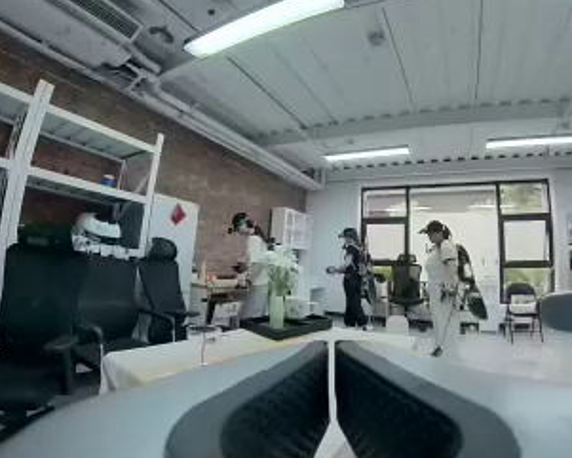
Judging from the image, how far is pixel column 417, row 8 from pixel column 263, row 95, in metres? 1.92 m
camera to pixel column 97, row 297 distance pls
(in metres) 1.70 m
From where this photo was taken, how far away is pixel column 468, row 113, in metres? 2.70 m
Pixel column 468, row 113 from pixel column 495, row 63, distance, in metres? 0.80 m
